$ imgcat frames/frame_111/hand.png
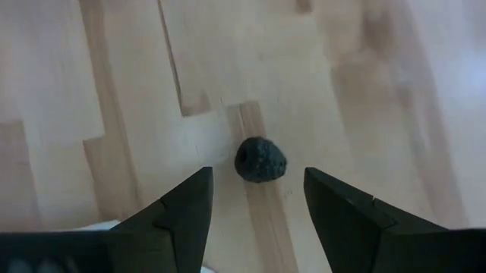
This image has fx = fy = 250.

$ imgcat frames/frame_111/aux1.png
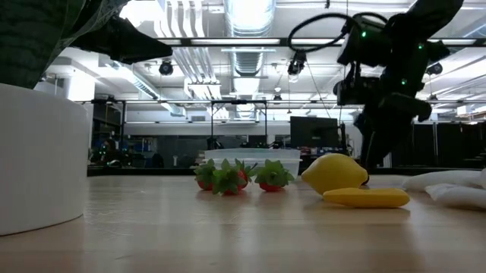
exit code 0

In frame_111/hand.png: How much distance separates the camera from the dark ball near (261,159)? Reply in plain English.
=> Estimated at 0.121 m.
